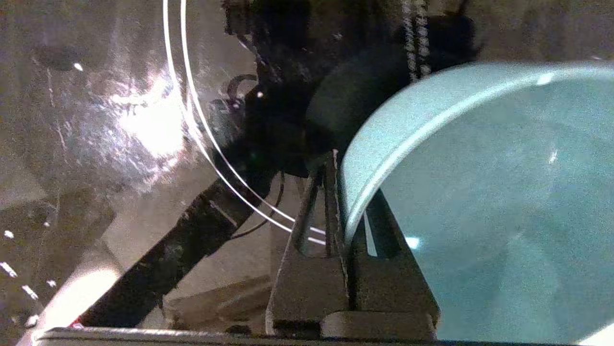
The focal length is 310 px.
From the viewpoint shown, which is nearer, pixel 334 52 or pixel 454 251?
pixel 334 52

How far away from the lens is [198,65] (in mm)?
115

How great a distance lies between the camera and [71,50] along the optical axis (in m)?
0.107

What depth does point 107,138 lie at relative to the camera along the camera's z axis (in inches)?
4.75

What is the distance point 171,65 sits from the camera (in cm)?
11.4

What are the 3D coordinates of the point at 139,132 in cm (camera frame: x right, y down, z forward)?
(-6.6, -1.8, 12.2)

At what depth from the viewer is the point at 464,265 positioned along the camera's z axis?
17.0 centimetres

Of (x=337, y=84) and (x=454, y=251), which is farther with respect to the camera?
(x=454, y=251)

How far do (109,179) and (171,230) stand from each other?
0.111ft

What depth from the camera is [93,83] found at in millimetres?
112

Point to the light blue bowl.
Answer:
(479, 192)

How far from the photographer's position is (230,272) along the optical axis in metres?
0.160

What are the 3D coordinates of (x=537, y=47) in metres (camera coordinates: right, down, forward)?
(0.100, -0.056, 0.134)

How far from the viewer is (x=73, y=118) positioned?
0.116 meters

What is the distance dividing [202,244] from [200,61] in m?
0.083

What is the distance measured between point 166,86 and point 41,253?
9.6cm

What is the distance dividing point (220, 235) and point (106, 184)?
53 mm
